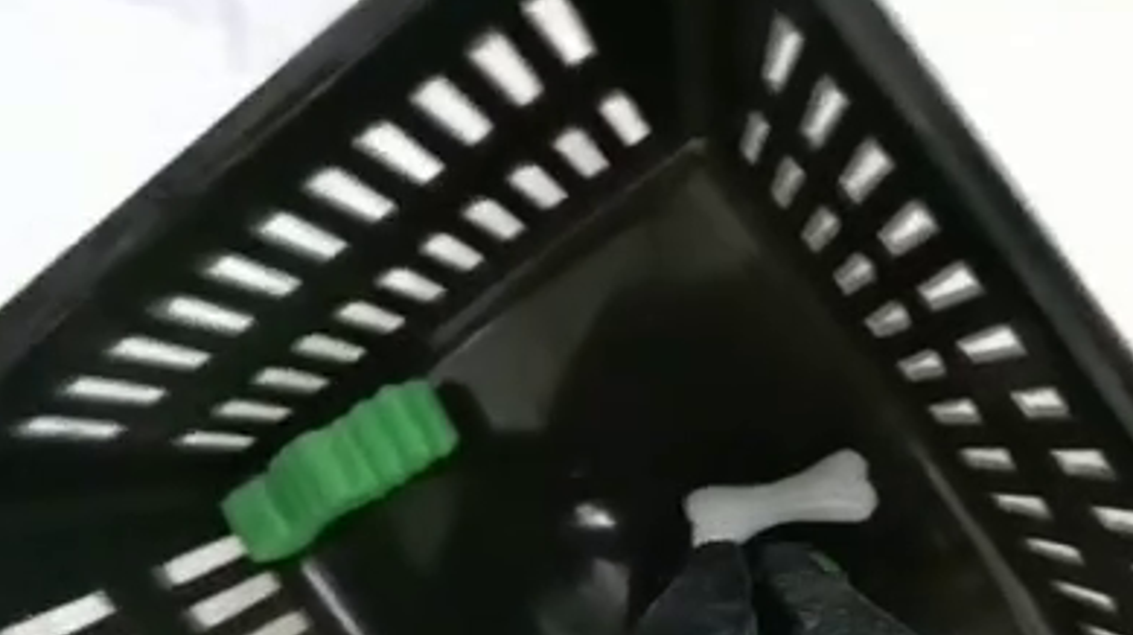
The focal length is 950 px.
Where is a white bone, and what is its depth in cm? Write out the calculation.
Position in the image: (831, 496)
Edges: (695, 525), (870, 481)
Span in pixels = sqrt((870 - 695)^2 + (525 - 481)^2) = 180 px
Actual span ≈ 2.5 cm
Distance from the camera = focal length * actual span / span in pixels = 950 * 2.5 / 180 = 13.2 cm
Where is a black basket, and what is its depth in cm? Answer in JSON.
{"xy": [604, 193], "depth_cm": 12.6}
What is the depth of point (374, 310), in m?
0.119
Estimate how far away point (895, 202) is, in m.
0.089
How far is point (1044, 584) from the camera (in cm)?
12.4
